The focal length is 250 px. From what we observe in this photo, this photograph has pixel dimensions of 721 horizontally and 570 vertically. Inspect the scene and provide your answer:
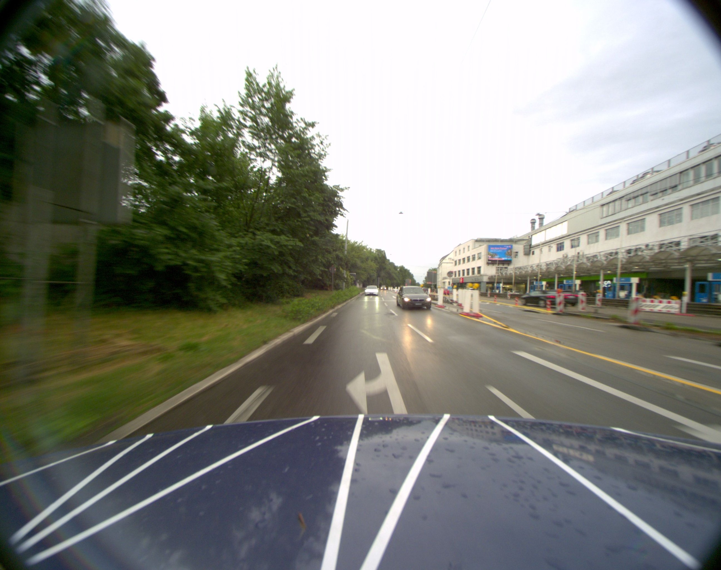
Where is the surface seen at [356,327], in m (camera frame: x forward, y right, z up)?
(10.23, -0.21, -1.59)

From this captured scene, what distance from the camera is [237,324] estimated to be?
8.09 metres

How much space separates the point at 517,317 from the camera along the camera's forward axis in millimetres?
12171

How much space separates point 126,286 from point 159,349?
4127 millimetres

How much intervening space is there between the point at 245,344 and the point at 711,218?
44.4 meters

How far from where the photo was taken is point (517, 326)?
944 centimetres

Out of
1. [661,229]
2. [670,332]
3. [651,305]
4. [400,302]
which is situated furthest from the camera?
[661,229]

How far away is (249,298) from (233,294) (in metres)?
1.07

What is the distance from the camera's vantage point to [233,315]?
360 inches

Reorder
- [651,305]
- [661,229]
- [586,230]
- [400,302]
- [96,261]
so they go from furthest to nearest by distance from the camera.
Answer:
[586,230], [661,229], [651,305], [400,302], [96,261]

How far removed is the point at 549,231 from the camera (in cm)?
5679

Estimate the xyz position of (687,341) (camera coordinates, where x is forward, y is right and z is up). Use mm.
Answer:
(7315, 9415, -1556)

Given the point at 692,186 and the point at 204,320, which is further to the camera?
the point at 692,186

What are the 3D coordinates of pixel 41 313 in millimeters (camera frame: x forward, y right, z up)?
(5732, -7242, -573)

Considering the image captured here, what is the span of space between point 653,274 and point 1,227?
173 feet

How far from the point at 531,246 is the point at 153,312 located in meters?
76.2

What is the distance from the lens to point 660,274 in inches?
1221

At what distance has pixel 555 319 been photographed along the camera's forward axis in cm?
1172

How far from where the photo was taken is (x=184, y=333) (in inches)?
255

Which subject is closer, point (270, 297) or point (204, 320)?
point (204, 320)

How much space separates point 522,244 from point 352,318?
68953 millimetres

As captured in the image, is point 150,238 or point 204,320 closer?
point 150,238

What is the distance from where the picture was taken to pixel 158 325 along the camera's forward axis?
6.97m
